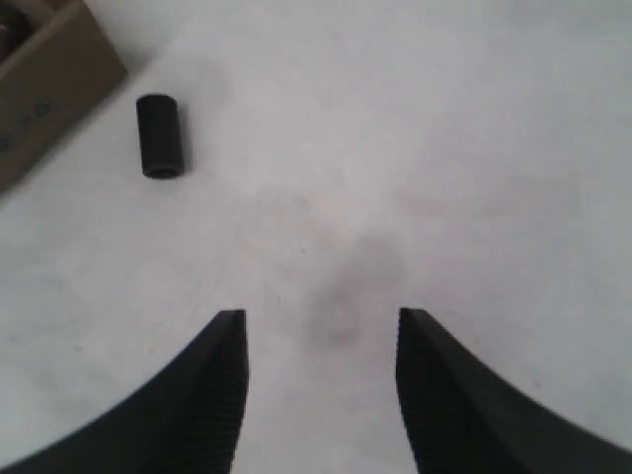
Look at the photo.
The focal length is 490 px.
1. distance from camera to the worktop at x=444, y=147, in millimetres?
245 millimetres.
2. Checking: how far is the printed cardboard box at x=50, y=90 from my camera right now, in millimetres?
199 millimetres.
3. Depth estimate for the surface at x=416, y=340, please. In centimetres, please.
10.0 centimetres.
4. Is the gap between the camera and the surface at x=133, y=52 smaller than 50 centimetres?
Yes.
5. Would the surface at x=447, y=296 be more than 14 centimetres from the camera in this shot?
Yes.
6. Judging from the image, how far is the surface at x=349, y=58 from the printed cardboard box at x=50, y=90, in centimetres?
13.9 centimetres.
